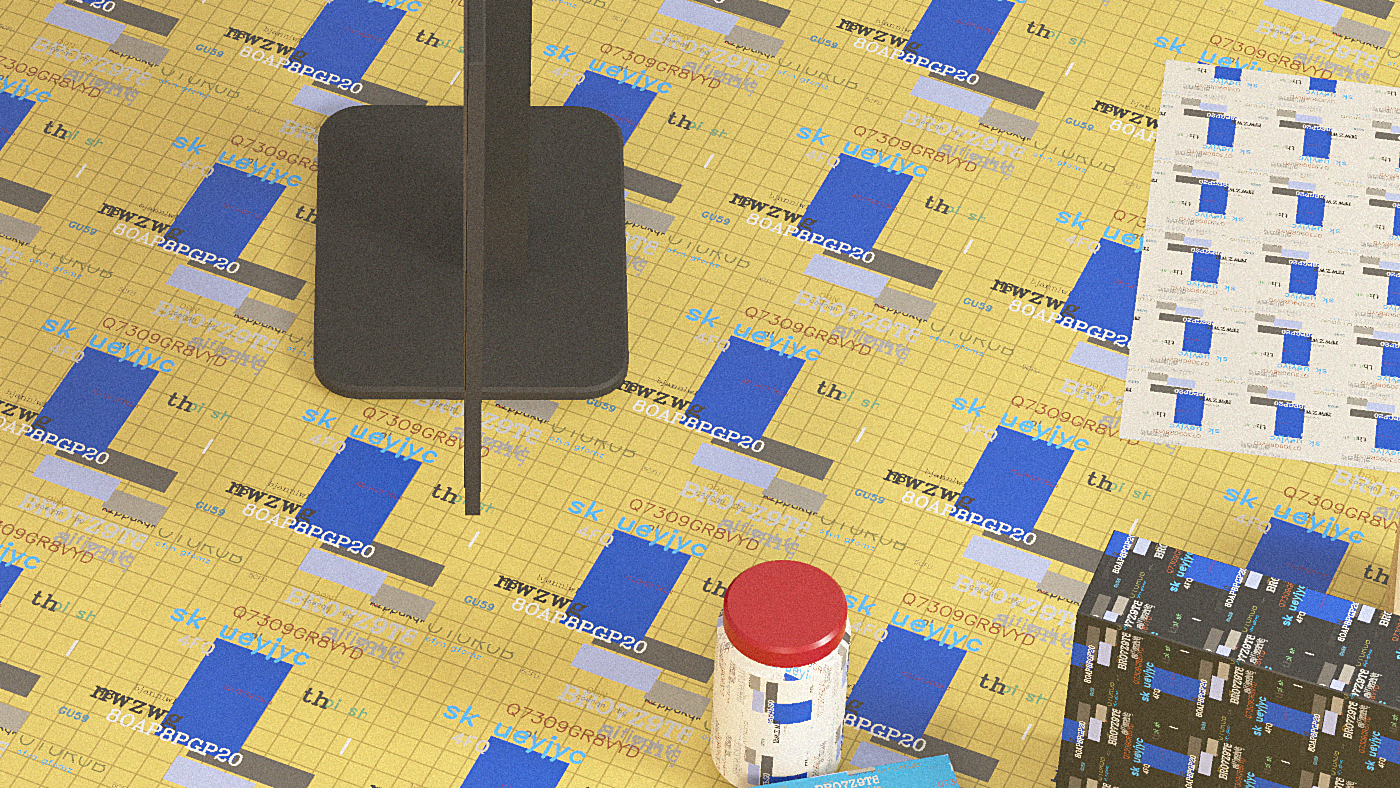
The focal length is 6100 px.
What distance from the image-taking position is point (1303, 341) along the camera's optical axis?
10.909ft

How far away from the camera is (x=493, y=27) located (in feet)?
10.45

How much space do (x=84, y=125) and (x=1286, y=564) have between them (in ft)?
2.37

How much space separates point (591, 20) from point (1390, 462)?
1.781ft

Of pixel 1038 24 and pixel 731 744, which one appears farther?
pixel 1038 24

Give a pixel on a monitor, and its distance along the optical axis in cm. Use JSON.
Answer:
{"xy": [418, 243], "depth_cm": 334.0}

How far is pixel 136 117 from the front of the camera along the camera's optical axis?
3.41m

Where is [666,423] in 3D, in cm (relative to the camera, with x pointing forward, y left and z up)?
(326.8, 1.8, -1.6)

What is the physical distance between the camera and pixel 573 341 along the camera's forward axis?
3.29 m

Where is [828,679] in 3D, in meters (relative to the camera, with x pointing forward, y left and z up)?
(3.031, -0.064, -0.142)

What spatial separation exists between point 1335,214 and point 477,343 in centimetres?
59.7

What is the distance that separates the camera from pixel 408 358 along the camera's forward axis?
129.15 inches

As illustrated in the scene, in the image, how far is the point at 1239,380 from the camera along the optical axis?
3.30 meters

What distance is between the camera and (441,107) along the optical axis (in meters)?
3.41

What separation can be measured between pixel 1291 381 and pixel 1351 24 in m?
0.29

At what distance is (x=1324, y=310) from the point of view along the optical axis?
10.964 ft

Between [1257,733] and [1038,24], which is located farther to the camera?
[1038,24]

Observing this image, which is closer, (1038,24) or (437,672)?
(437,672)
